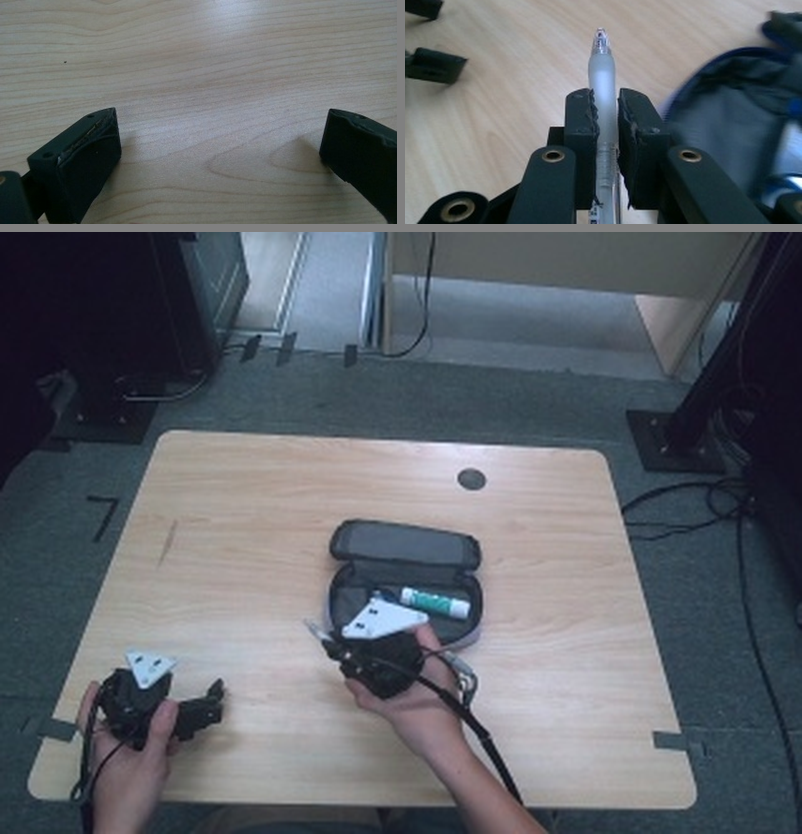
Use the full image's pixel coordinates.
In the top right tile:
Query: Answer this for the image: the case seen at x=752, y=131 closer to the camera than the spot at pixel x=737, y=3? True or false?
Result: True.
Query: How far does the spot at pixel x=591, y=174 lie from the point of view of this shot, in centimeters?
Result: The spot at pixel x=591, y=174 sits about 7.8 centimeters away.
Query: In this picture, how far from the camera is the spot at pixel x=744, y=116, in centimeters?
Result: Approximately 19.5 centimeters.
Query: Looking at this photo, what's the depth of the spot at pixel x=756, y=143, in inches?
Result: 7.3 inches.
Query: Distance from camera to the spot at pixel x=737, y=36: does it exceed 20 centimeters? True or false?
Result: True.
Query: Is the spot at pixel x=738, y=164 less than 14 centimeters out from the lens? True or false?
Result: False.
